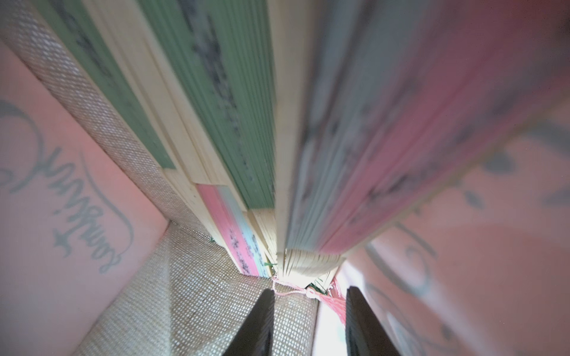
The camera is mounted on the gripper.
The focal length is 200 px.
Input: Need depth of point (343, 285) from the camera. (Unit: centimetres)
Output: About 20.3 cm.
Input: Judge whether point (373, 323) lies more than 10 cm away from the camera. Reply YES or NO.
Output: NO
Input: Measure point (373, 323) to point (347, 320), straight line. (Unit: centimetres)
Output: ~2.4 cm
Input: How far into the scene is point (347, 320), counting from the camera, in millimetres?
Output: It's about 89 mm away.
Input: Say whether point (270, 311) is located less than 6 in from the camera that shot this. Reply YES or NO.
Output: YES
